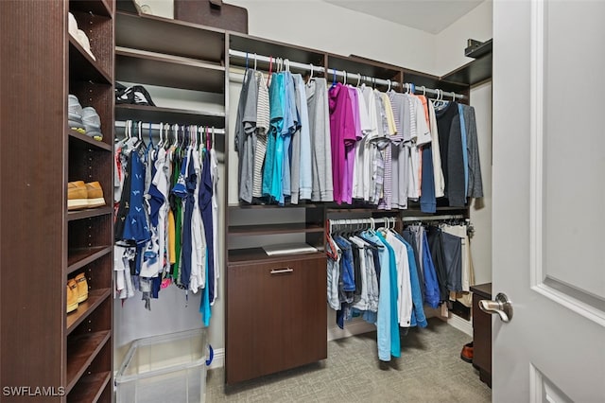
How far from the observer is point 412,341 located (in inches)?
82.7

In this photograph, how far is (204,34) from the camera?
4.87 feet

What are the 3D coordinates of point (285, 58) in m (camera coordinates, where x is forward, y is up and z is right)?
(1.77, 0.98, -0.12)

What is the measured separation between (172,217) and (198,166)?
315 mm

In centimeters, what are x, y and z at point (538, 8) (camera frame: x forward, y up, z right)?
(53, 39, 48)

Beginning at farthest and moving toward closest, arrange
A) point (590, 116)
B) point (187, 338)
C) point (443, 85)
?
point (443, 85) → point (187, 338) → point (590, 116)

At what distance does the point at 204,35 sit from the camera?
1494mm

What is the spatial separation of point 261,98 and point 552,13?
1235 mm

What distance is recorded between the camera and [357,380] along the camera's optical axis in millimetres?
1671

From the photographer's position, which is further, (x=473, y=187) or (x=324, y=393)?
(x=473, y=187)

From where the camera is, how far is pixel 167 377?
1.37 m

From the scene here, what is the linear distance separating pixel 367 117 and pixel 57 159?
1.48 m

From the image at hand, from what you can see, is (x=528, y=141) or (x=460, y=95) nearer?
(x=528, y=141)

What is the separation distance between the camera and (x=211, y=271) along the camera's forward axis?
1.49 metres

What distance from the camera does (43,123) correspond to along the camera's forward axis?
0.72m

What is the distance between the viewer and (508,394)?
2.01 ft

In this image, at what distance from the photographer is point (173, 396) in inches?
54.6

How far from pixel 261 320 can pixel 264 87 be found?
137 cm

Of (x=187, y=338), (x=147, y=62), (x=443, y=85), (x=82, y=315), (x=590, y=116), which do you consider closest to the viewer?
(x=590, y=116)

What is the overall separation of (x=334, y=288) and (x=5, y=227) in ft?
5.04

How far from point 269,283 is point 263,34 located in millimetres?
1762

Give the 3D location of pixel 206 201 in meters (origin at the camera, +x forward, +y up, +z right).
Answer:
(1.45, 0.00, -0.54)
